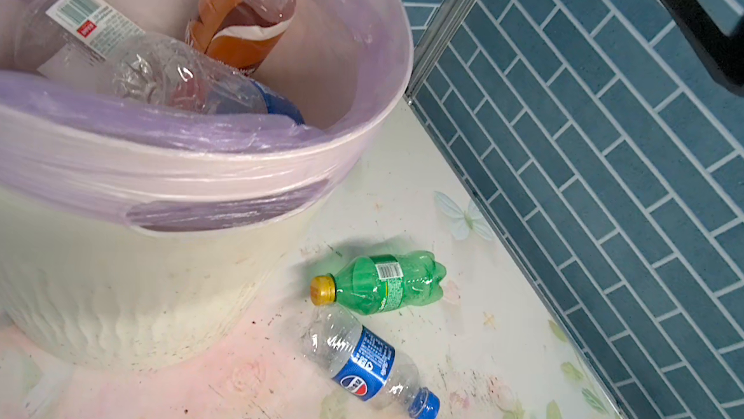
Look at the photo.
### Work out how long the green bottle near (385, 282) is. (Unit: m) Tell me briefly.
About 0.158 metres.

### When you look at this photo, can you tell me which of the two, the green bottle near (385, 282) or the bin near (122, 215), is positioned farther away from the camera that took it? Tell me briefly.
The green bottle is further.

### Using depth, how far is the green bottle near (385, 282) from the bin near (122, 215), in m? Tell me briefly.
approx 0.321 metres

